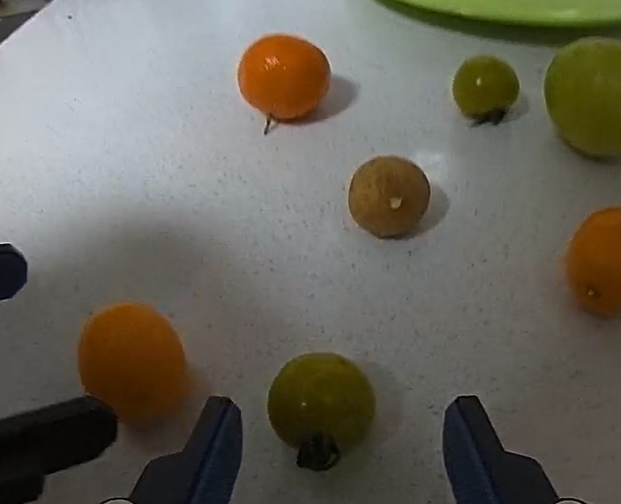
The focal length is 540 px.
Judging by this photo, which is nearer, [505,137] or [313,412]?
[313,412]

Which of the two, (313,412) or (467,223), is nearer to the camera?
(313,412)

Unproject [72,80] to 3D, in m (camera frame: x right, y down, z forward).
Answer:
(-0.152, -0.109, 0.311)

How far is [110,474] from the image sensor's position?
0.491ft

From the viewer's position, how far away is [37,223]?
8.96 inches

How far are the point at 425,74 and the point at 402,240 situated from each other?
4.41 inches

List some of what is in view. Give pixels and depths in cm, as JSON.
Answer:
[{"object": "small green tomato-like fruit", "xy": [321, 399], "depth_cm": 13.4}]

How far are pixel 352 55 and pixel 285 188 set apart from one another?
10.7 centimetres

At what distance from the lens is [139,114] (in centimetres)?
26.9

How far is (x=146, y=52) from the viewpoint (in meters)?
0.317

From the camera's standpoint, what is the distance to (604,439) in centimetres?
13.6

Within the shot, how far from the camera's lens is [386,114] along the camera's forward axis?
0.794 feet

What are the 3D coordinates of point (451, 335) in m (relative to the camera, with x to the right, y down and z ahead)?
(0.044, 0.026, 0.167)

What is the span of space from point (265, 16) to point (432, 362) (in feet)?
0.843

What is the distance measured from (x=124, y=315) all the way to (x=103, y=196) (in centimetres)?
9.9

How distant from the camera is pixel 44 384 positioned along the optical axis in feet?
0.568

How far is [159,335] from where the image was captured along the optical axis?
150 mm
